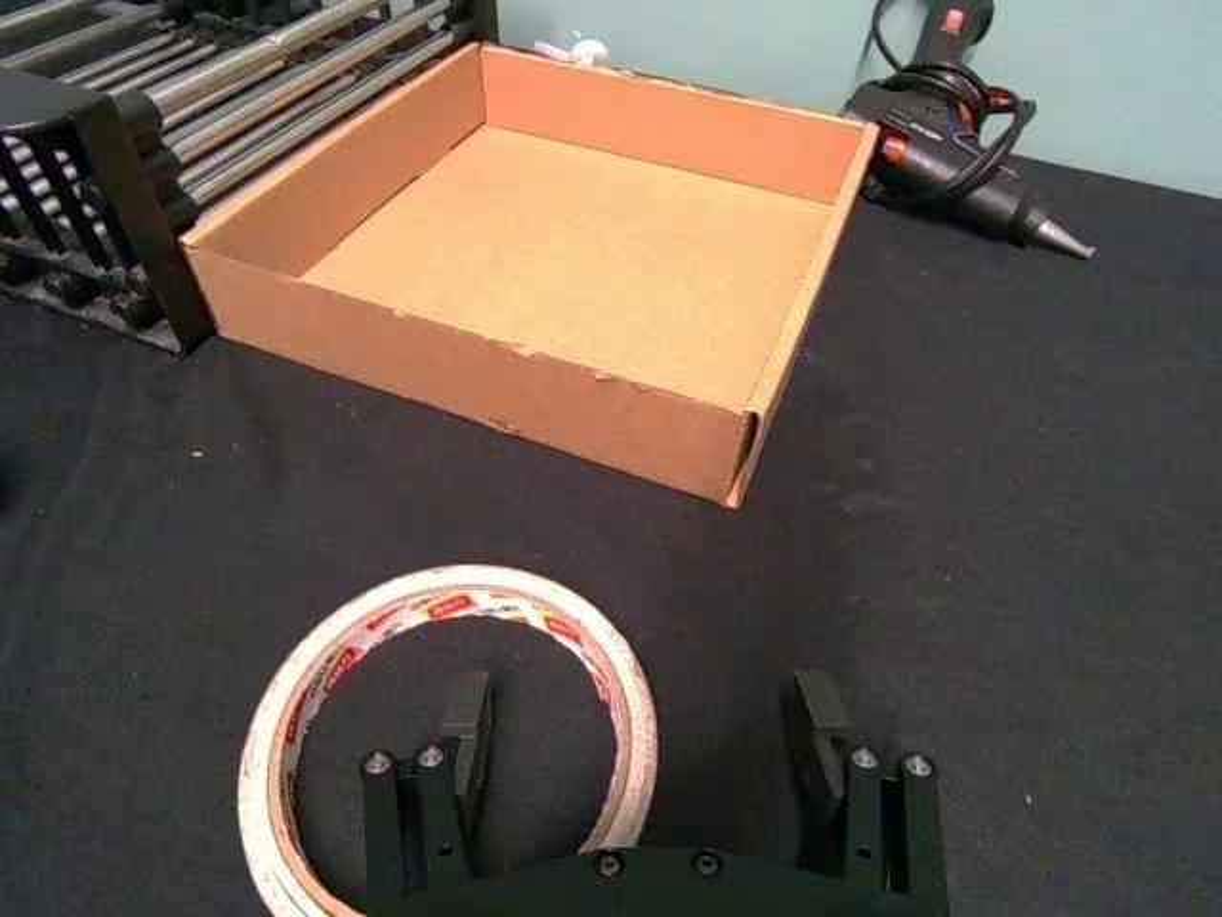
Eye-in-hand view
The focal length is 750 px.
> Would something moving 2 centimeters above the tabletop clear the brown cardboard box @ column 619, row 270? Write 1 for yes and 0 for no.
0
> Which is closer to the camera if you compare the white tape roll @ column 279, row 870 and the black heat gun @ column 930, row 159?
the white tape roll
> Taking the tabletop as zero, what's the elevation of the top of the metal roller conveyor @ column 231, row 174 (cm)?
4.6 centimeters
